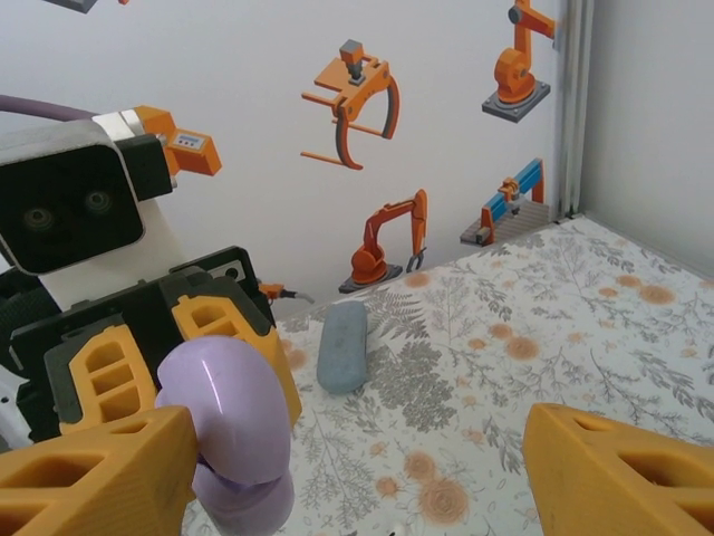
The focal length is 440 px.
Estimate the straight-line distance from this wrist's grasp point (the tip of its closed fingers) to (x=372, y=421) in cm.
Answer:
43.8

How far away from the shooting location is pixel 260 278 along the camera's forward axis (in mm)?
752

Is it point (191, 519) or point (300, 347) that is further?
point (300, 347)

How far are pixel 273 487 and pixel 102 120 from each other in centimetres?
15.6

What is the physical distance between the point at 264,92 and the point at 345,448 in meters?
0.482

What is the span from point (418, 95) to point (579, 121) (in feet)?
0.981

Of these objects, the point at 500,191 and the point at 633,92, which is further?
the point at 500,191

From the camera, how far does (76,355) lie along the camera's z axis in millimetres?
139

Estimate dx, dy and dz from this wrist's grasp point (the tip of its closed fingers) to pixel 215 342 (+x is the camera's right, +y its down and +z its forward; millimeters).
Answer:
(-36, -15, 16)

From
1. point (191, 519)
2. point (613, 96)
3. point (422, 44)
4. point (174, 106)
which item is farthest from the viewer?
point (613, 96)

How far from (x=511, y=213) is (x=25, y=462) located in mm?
855

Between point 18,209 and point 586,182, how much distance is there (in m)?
0.904

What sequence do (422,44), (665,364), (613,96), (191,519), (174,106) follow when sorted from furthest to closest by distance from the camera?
(613,96) > (422,44) > (174,106) > (665,364) > (191,519)

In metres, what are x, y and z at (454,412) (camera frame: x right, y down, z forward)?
(0.109, 0.164, 0.495)

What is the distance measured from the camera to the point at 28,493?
60mm

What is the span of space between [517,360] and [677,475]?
0.496 metres

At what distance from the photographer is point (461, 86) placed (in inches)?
27.31

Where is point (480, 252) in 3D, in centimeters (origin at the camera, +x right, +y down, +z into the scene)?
(20.9, -2.4, 75.2)

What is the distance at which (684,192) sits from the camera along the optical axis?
64.4cm

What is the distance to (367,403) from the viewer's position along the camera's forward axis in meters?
0.530

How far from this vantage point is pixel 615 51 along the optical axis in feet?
2.252

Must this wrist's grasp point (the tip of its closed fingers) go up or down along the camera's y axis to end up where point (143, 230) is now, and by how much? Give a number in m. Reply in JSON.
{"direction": "up", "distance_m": 0.048}

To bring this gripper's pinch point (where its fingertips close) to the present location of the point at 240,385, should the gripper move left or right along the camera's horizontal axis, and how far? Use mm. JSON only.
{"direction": "left", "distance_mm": 27}

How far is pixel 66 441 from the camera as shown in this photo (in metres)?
0.075

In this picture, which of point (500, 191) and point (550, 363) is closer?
point (550, 363)

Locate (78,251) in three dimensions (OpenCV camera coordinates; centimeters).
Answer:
(-9.7, -0.5, 15.2)

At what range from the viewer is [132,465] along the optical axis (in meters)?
0.070
